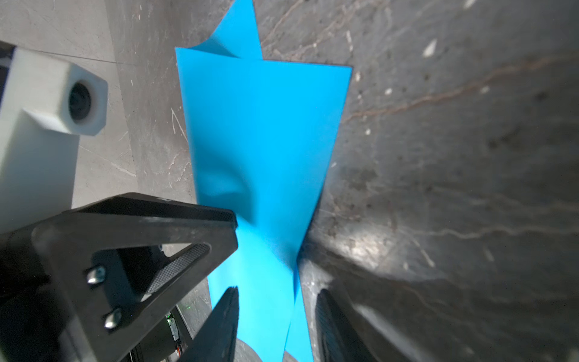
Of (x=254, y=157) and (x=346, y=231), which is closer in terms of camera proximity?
(x=346, y=231)

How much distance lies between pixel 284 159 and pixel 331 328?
2.59 inches

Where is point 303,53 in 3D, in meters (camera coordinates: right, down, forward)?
(0.011, -0.049, 0.083)

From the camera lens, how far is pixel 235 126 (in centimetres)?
12.0

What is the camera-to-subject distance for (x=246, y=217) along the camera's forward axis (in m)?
0.134

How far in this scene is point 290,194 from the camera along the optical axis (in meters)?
0.101

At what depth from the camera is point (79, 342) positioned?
0.084 meters

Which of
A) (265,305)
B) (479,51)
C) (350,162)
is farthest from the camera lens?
(265,305)

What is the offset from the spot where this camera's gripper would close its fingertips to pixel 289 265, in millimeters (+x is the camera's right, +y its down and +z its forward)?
(8, -8, 17)

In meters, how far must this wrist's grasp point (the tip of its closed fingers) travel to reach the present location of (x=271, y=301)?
0.043

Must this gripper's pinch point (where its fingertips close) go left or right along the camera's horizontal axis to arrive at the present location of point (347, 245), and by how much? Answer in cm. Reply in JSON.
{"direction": "right", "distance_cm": 3.0}

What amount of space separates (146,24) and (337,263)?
295 mm

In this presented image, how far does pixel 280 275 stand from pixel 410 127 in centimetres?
9.7

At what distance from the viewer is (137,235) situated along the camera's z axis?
0.094 m

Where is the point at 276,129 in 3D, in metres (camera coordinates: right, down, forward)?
(0.000, -0.023, 0.099)

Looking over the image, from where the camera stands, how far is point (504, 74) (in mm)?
46

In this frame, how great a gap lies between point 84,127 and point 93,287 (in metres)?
0.079

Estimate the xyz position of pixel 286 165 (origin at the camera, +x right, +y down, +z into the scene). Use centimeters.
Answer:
(0.4, -0.7, 9.9)

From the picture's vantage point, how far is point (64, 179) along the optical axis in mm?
118

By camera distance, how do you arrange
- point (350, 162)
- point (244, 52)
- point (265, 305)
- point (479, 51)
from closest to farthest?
point (479, 51)
point (350, 162)
point (244, 52)
point (265, 305)

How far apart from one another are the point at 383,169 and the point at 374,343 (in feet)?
0.219

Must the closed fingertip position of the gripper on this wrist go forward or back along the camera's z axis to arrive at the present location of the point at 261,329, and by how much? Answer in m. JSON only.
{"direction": "forward", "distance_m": 0.055}

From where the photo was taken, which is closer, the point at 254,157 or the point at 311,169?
the point at 311,169

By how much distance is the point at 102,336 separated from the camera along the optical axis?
8.8 centimetres

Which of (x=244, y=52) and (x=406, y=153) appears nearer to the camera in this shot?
(x=406, y=153)

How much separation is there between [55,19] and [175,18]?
0.491 metres

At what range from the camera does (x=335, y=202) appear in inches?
3.31
